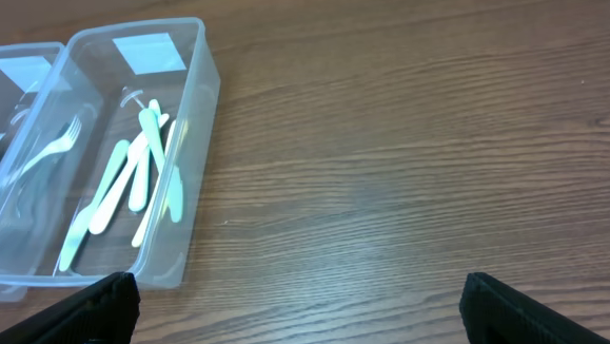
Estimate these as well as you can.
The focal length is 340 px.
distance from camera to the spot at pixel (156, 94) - 49 centimetres
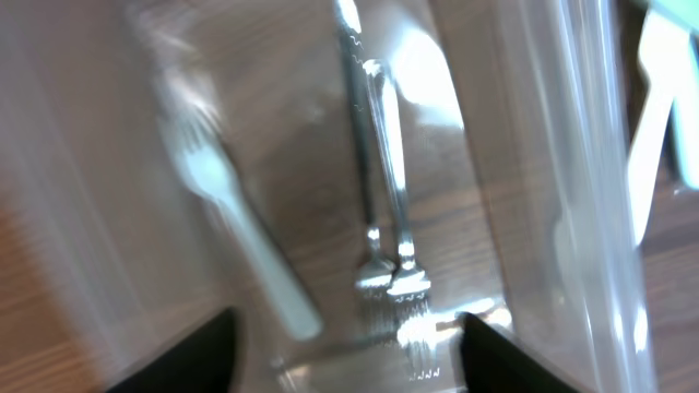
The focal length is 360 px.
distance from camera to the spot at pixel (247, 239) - 23 centimetres
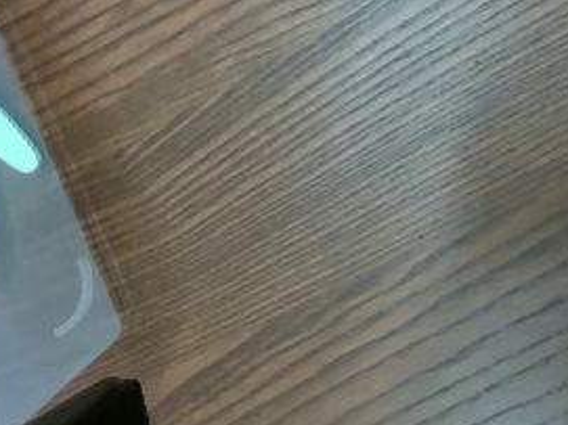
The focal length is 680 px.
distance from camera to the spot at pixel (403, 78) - 24 centimetres
